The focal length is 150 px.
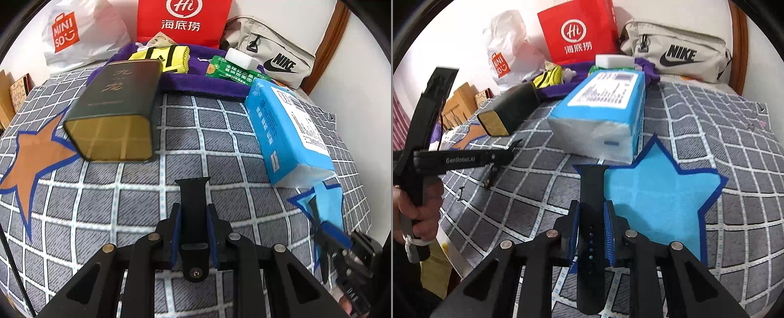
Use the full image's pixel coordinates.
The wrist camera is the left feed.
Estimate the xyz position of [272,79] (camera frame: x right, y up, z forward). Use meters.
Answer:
(0.258, 0.294, 0.372)

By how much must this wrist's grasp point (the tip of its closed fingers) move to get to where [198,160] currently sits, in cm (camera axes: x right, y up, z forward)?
(0.6, 4.5, 2.6)

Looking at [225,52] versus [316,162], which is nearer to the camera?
[316,162]

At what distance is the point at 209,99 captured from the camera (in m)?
0.218

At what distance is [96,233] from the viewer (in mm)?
101

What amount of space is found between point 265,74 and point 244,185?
1.013 feet

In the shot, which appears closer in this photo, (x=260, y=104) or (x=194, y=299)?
(x=194, y=299)

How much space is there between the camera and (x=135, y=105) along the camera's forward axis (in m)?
0.096

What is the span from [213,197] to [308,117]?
180 mm

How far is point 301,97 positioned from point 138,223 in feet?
1.882

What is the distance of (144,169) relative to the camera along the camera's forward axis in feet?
0.463

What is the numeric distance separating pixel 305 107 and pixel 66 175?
551 millimetres

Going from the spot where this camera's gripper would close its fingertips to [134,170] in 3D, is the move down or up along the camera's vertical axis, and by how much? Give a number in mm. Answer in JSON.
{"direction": "up", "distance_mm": 34}

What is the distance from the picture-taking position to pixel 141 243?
0.072 m

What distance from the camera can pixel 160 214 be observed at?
0.123m

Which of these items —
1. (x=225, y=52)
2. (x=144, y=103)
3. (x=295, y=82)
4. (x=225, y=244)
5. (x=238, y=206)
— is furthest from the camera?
(x=295, y=82)

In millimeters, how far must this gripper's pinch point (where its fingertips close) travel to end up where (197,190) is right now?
17

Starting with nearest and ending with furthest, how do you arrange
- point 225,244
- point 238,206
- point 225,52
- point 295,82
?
point 225,244 → point 238,206 → point 225,52 → point 295,82

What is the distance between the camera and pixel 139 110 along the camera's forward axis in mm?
95

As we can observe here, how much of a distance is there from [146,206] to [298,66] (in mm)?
572

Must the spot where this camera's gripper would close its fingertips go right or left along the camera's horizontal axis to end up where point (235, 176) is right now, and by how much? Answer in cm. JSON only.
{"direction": "right", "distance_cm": 4.5}

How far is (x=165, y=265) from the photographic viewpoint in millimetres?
65

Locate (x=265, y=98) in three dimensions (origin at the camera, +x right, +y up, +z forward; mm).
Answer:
(95, 94, 165)

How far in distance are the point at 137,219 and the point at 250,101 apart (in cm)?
22.3

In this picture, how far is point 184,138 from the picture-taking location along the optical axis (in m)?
0.168

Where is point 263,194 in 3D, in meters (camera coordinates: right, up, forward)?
(0.077, -0.027, 0.151)
